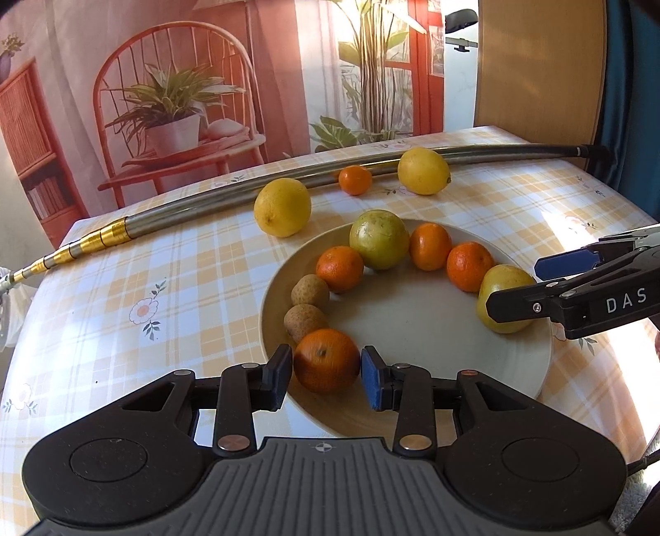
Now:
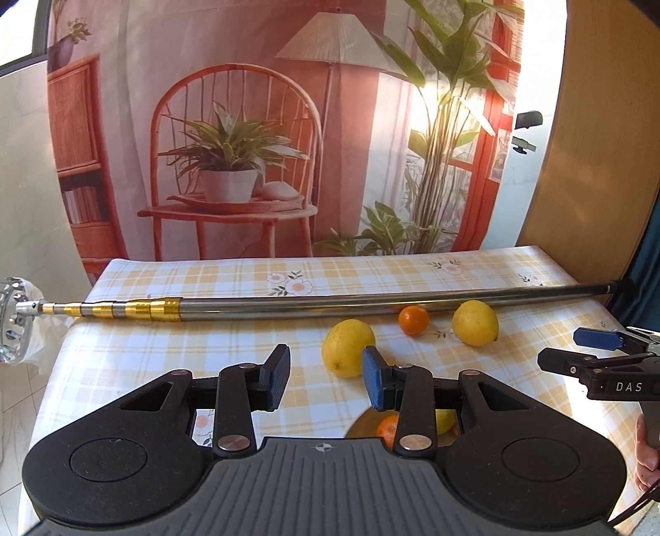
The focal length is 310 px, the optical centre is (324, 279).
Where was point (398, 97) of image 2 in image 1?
[318, 15]
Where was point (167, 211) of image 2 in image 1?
[124, 178]
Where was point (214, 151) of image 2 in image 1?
[155, 107]
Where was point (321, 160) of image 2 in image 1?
[257, 89]
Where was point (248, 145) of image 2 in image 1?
[185, 93]
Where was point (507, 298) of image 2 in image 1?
[460, 155]
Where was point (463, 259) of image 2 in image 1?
[412, 139]
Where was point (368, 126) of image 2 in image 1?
[295, 47]
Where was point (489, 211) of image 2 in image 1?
[440, 107]
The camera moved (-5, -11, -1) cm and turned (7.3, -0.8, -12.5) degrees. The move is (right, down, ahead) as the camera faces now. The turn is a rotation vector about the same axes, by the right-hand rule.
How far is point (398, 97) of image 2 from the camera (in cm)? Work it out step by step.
In image 1: (318, 15)
Lens distortion: too large to triangulate
Depth by eye: about 59.4 cm
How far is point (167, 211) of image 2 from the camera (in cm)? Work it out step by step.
In image 1: (124, 178)
Lens distortion: too large to triangulate
Depth by eye: about 70.3 cm
